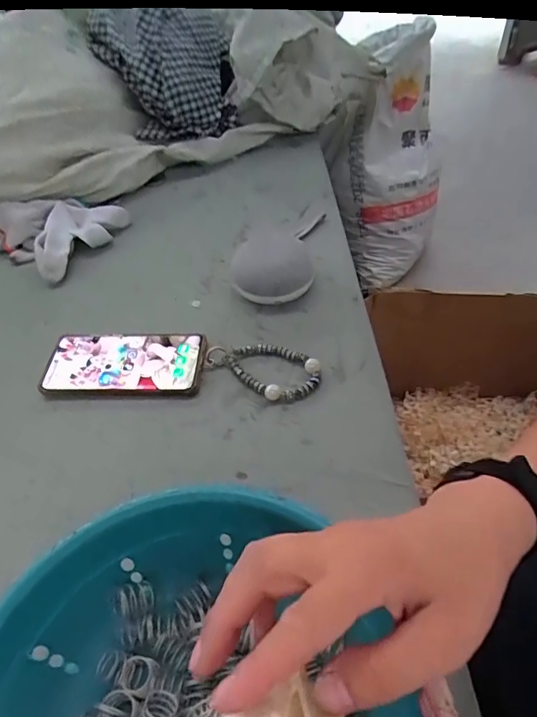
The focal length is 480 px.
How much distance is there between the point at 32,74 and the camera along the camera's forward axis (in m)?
0.718

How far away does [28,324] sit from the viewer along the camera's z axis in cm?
56.5

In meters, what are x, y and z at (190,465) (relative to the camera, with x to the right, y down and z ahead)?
(-0.070, 0.097, 0.431)

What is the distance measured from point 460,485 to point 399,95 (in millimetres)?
1128

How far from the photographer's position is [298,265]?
1.847 ft

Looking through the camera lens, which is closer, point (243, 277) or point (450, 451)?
point (243, 277)

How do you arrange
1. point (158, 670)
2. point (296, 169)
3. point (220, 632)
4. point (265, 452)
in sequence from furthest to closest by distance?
point (296, 169), point (265, 452), point (158, 670), point (220, 632)

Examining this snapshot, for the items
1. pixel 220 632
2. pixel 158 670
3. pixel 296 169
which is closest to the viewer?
pixel 220 632

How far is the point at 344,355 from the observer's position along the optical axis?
1.638 feet

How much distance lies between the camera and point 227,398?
479 mm

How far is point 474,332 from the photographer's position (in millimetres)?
1031

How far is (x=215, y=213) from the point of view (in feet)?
2.243

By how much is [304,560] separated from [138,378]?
330 millimetres

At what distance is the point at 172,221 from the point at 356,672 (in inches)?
23.65

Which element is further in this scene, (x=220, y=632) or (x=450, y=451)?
(x=450, y=451)

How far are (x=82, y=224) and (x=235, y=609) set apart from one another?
60.4 cm

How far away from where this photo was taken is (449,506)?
0.253 m

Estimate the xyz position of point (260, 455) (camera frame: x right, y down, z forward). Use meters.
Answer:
(-0.007, 0.088, 0.435)

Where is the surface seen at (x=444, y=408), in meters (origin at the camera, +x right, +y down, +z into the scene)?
(0.418, 0.118, 1.132)

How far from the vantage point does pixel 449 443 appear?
3.351ft

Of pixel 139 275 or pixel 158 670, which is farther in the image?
pixel 139 275

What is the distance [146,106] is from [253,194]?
24.1 cm

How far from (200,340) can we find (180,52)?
536 mm
